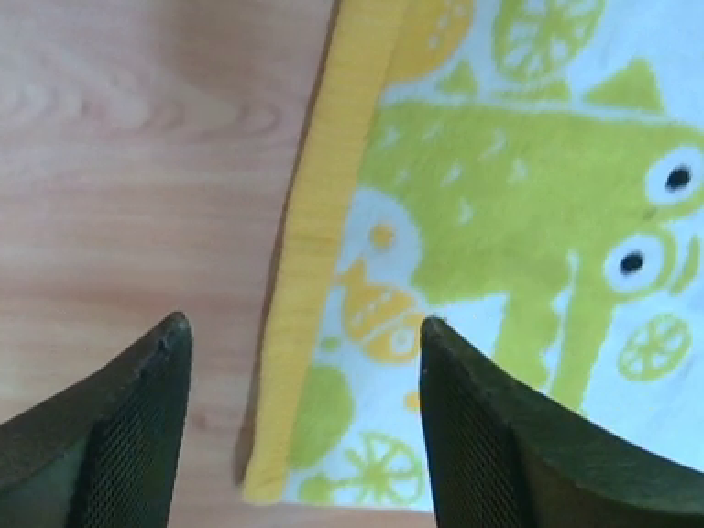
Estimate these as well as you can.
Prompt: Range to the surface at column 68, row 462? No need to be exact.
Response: Depth: 7 centimetres.

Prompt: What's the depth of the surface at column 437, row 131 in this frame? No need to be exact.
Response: Close to 23 centimetres.

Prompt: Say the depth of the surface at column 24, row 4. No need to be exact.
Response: 19 centimetres, roughly.

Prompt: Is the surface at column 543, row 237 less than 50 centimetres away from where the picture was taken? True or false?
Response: True.

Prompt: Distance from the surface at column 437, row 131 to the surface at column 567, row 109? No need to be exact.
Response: About 4 centimetres apart.

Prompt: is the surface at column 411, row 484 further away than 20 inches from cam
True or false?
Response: False.

